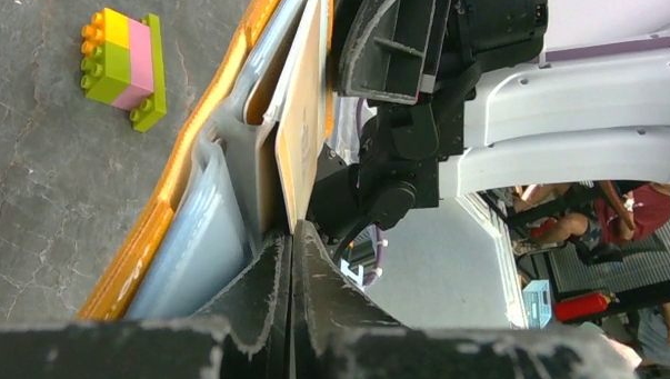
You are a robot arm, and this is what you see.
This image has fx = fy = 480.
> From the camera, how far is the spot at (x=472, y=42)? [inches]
12.2 inches
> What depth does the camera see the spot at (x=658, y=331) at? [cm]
383.4 centimetres
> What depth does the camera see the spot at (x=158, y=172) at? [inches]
14.2 inches
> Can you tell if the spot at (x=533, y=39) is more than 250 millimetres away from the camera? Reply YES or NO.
YES
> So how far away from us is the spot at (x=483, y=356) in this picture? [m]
0.033 metres
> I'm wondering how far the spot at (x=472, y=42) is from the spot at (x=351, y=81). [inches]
6.4 inches
